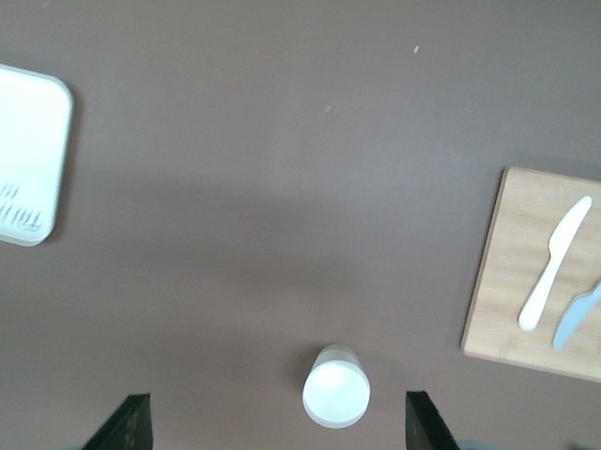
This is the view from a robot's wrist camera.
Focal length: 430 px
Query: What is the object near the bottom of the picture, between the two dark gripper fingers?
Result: It is a white cup.
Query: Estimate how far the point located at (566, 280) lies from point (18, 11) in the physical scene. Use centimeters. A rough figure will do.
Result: Estimated: 78 cm.
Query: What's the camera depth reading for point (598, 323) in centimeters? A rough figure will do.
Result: I'd estimate 53 cm.
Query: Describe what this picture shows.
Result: A robot's gripper is above a grey-brown surface with a white cup, a wooden board holding a white knife and a light blue knife, and a white rounded-corner board or tray at the left edge.
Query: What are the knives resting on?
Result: The knives are resting on a light wooden board.
